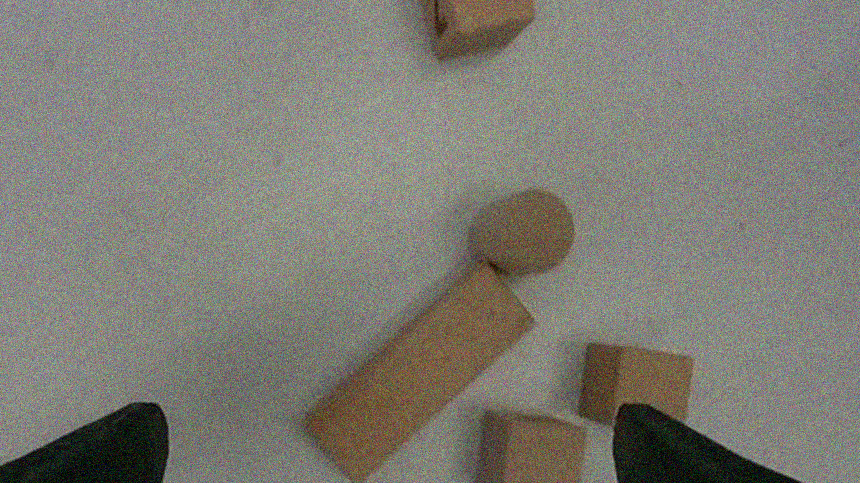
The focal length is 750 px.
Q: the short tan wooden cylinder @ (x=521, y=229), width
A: 0.04 meters.
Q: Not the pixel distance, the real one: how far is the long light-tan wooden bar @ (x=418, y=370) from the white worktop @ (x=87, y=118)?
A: 0.15 meters.
